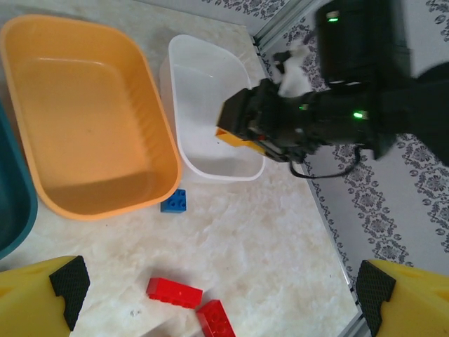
With pixel x growing to the right, is the red lego located at (165, 291)'s x-coordinate larger or smaller than the gripper's in the camera image? Smaller
If the arm jogs its gripper a bit to the right in the camera image, does that move it toward or away from the blue lego located at (175, 203)? Away from
